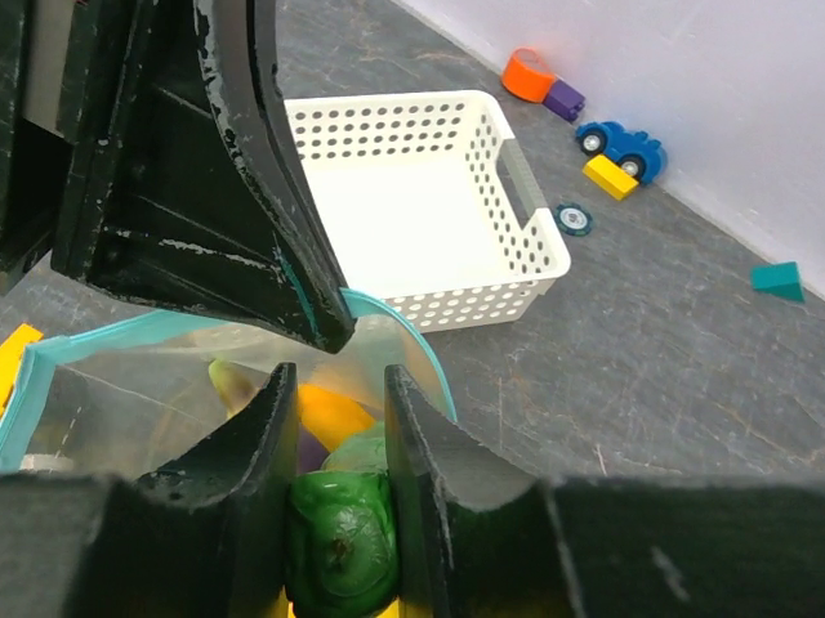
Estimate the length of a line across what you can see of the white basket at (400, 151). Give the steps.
True size ≈ 22.0 cm
Opposite edges: (385, 96), (482, 324)
Apparent size = √((482 − 385)² + (324 − 96)²) = 248 px
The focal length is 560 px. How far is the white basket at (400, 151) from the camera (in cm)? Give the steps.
Depth = focal length × true size / apparent size = 560 × 22.0 / 248 = 49.7 cm
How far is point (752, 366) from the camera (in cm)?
47.9
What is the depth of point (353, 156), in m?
0.54
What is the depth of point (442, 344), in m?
0.46
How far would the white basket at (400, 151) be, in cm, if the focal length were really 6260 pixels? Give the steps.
Depth = focal length × true size / apparent size = 6260 × 22.0 / 248 = 555.3 cm
